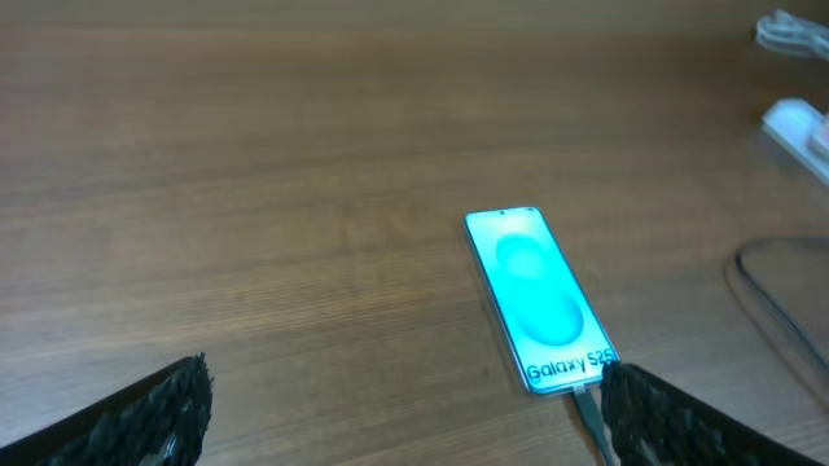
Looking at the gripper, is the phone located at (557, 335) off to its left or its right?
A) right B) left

A) right

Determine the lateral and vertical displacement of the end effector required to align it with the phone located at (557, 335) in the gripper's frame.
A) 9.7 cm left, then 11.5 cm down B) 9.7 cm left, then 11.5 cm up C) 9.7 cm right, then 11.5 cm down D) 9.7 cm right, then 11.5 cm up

C) 9.7 cm right, then 11.5 cm down

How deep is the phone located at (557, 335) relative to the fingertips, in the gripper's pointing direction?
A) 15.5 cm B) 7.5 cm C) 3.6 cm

A) 15.5 cm

